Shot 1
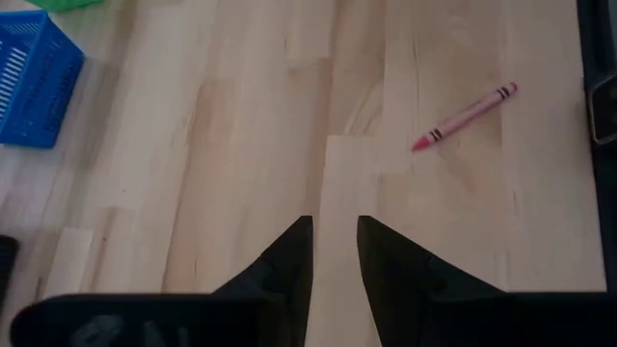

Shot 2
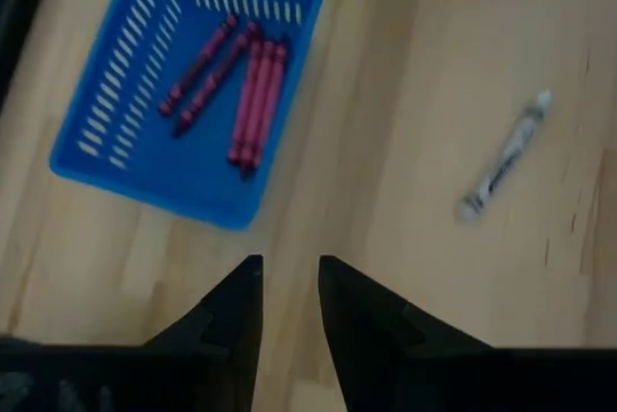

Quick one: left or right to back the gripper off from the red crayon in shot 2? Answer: right
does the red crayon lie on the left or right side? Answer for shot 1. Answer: right
